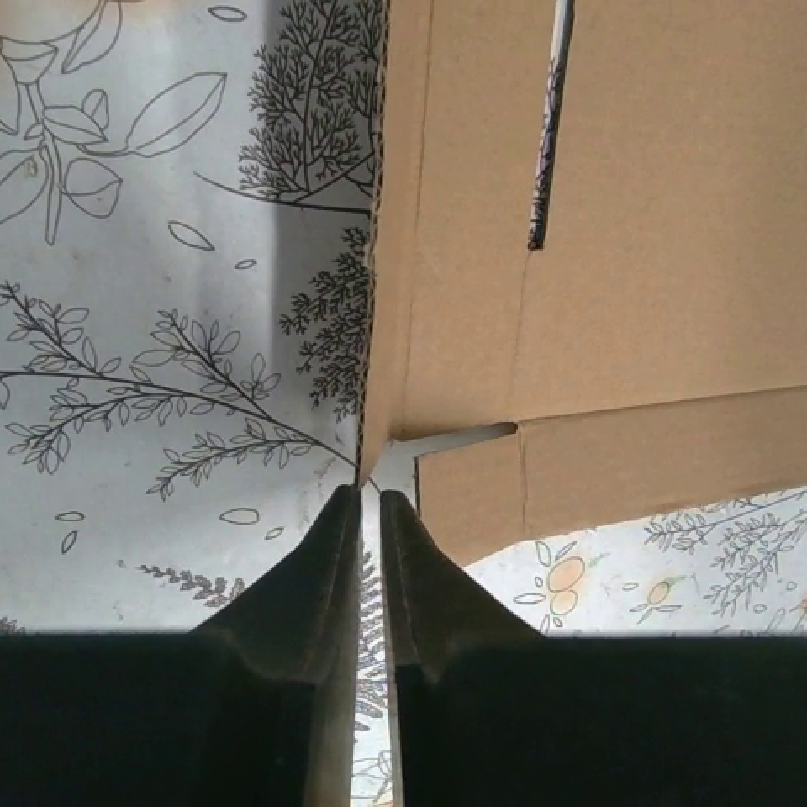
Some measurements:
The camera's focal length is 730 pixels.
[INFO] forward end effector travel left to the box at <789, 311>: 70mm
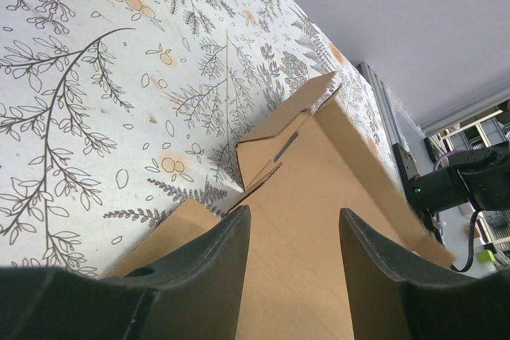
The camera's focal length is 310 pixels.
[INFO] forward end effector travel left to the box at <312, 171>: 99mm
